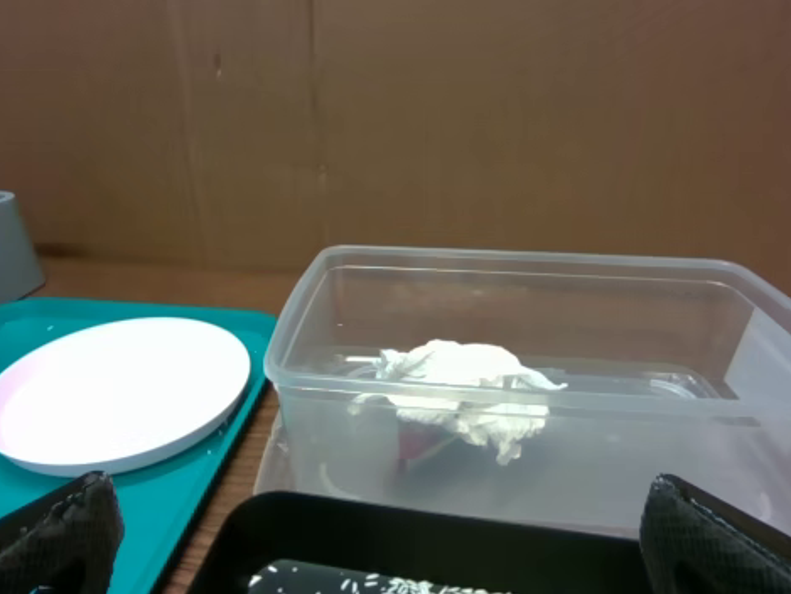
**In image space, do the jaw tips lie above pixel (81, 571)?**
Yes.

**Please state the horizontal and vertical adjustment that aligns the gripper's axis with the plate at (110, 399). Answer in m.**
It's 0.203 m left and 0.165 m down.

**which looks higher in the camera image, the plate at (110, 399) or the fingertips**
The plate at (110, 399) is higher in the camera image.

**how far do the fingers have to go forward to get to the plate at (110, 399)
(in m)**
Close to 0.268 m.

